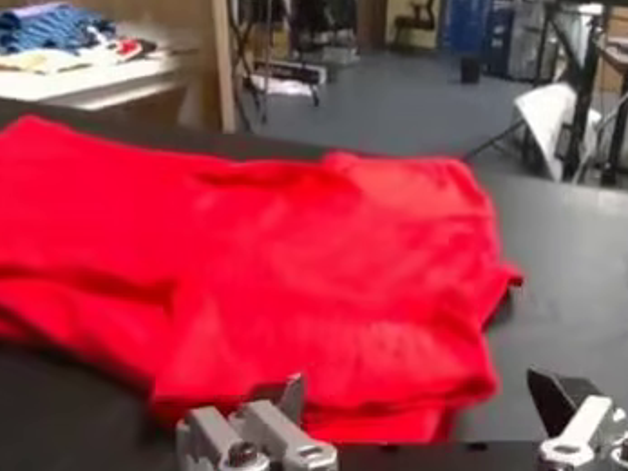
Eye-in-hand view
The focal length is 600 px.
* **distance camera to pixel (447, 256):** 400 millimeters
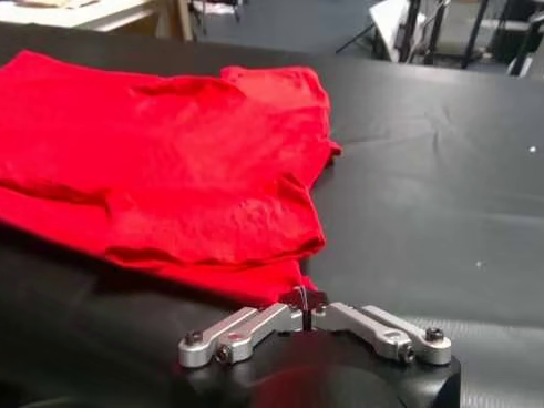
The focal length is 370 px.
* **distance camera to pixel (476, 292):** 255 millimeters
